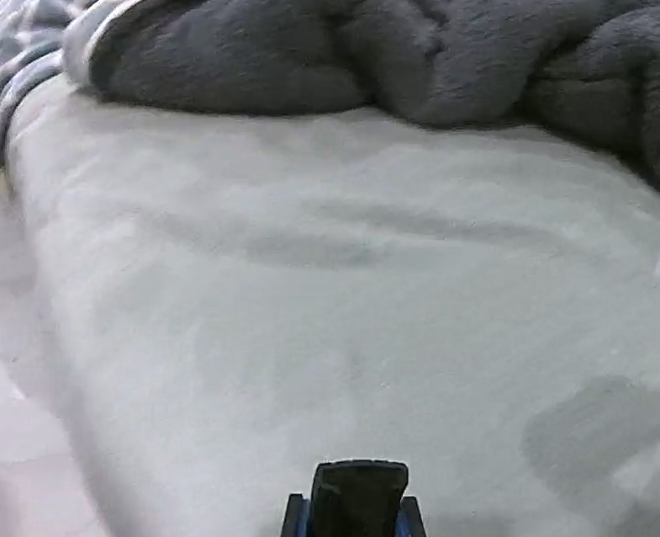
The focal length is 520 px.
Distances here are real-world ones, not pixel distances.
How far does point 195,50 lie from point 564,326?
324 millimetres

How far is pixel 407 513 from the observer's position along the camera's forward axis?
0.331 feet

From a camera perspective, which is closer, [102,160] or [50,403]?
[102,160]

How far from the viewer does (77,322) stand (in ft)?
0.86

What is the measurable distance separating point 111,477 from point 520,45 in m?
0.40

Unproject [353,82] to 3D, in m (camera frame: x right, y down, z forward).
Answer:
(0.018, -0.153, 0.406)

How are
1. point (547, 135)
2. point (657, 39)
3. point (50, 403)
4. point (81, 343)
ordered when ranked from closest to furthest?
point (81, 343) → point (657, 39) → point (547, 135) → point (50, 403)

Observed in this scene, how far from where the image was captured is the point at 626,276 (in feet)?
0.88

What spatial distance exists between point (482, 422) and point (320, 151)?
0.732 ft

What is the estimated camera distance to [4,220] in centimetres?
105.3

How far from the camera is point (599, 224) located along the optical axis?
1.017 ft

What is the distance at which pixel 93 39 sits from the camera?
38.6 centimetres

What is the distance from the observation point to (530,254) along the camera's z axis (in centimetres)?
27.3

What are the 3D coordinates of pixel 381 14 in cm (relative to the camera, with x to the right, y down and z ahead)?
(3.5, -19.2, 35.4)

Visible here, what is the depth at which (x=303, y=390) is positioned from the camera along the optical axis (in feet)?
0.66

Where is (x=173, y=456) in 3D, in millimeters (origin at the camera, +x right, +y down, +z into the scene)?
(-64, 73, 190)

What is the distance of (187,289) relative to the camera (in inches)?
9.82

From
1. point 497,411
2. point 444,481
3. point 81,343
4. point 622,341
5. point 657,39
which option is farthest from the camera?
point 657,39

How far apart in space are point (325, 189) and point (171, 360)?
0.14 m

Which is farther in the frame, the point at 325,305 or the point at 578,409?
the point at 325,305

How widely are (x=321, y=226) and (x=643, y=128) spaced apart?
0.29 metres

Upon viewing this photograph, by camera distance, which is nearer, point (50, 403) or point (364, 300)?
point (364, 300)

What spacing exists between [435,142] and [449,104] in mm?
39
